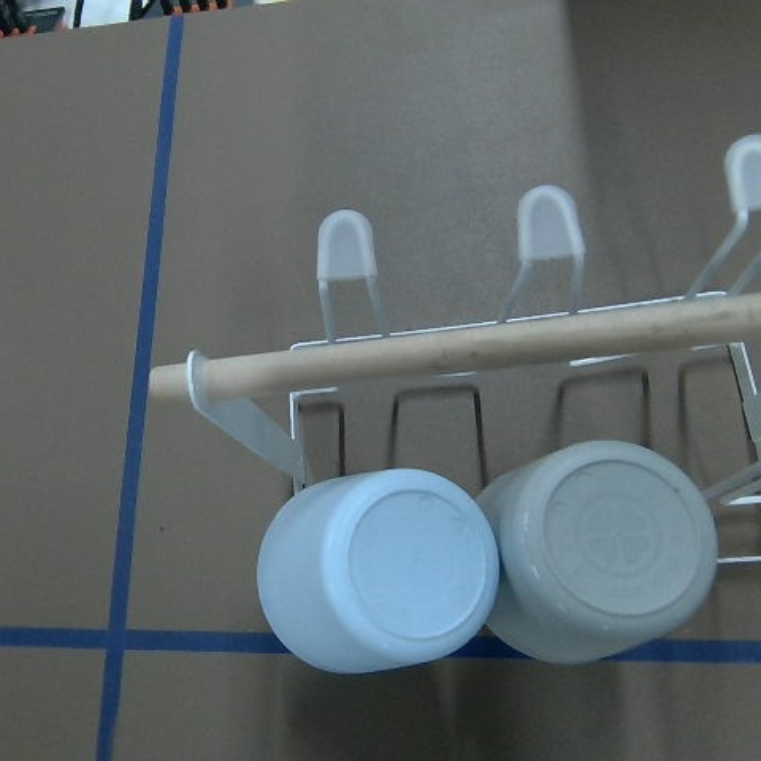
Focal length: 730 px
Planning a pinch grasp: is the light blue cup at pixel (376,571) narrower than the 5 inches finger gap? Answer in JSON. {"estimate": true}
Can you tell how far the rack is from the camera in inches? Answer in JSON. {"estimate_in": 8}
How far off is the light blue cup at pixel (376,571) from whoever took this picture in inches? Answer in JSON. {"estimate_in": 9}
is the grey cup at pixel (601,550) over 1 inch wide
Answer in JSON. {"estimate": true}
